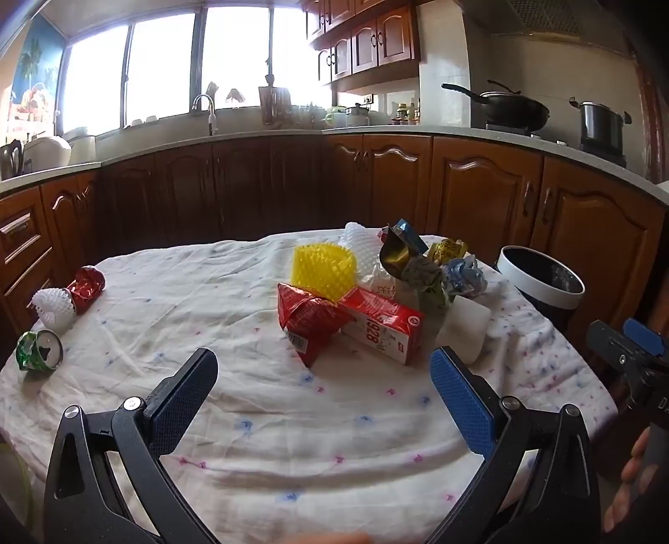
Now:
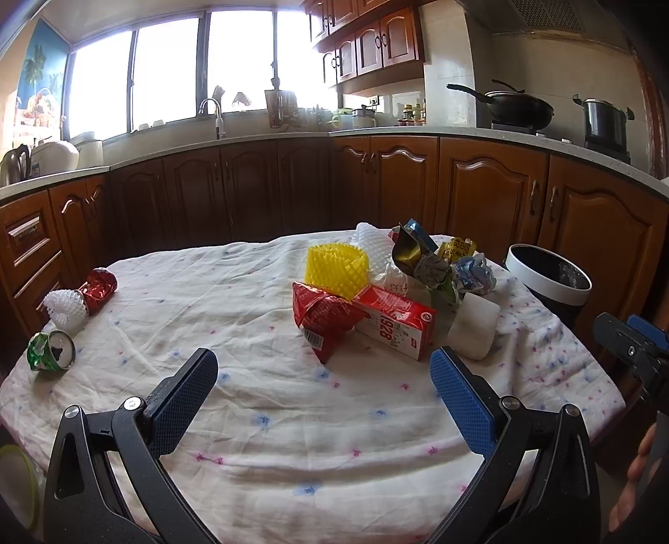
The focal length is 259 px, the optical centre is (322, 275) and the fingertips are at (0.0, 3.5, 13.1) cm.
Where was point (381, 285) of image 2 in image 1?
[368, 287]
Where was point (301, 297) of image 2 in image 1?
[286, 299]
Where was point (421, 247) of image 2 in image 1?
[410, 249]
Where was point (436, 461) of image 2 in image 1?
[422, 469]
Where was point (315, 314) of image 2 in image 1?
[299, 317]
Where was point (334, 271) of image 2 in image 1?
[321, 272]
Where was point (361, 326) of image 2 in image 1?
[347, 329]
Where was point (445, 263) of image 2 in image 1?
[434, 265]
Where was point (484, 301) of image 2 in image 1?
[474, 305]
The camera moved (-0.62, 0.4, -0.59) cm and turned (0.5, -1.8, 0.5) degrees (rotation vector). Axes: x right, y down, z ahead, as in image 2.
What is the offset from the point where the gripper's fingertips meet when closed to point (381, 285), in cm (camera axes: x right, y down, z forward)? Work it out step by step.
Match in image 1: (368, 287)
Lens distortion: small
Corrected for the turn = (368, 287) rotated by (-0.5, 1.8, -0.5) degrees = (377, 289)
Disparity in x = 377 - 381 = -4 px, too small to triangulate
Depth by eye ≈ 26.7 cm
Right of the camera ≈ 6.3 cm
Down from the camera ≈ 1.0 cm
From the fingertips = (right, down, depth) - fingertips = (6.3, 1.0, 26.7) - (0.0, 3.5, 13.1) = (6.3, -2.5, 13.6) cm
Between the fingers? no
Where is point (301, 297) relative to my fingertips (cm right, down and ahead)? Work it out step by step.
Match in image 1: (286, 299)
Lens distortion: small
Corrected for the turn = (286, 299) rotated by (-0.5, 1.8, -0.5) degrees = (294, 301)
Disparity in x = 294 - 301 = -7 px, too small to triangulate
Depth by eye ≈ 25.7 cm
Right of the camera = (x - centre x) · depth / focal length = (301 - 322) · 25.7 / 259 = -2.1 cm
Down from the camera = (y - centre y) · depth / focal length = (297 - 275) · 25.7 / 259 = 2.2 cm
From the fingertips = (right, down, depth) - fingertips = (-2.1, 2.2, 25.7) - (0.0, 3.5, 13.1) = (-2.1, -1.3, 12.6) cm
Between the fingers? no
